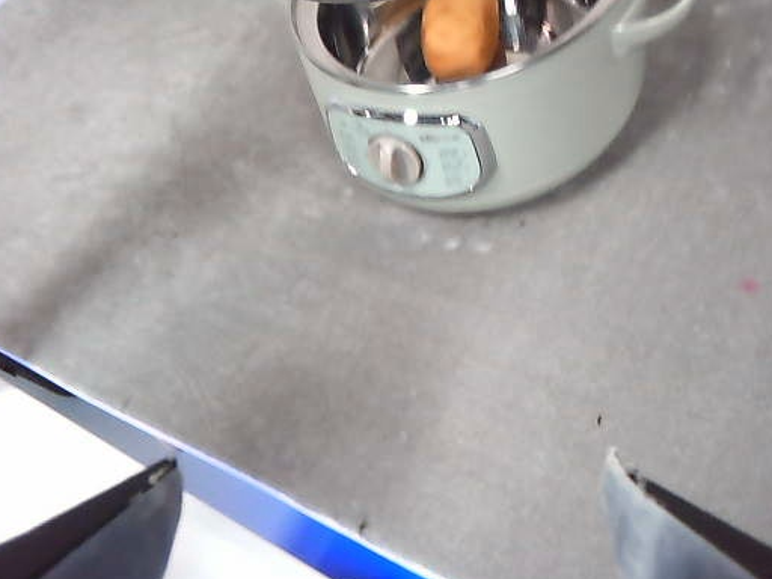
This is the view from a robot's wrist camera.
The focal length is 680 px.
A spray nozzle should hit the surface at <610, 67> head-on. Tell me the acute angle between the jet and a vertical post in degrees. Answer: 89 degrees
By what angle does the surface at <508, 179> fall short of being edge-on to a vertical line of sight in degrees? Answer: 1 degree
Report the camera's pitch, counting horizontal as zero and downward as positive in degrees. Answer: 54 degrees
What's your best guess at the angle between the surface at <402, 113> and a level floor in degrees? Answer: 68 degrees
